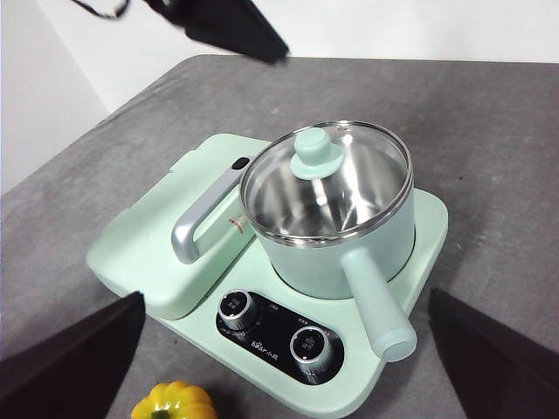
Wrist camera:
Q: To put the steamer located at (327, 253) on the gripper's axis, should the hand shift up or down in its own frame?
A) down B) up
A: A
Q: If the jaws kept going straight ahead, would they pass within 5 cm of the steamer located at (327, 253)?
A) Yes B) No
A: B
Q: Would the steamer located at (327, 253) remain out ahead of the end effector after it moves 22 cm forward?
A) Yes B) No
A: B
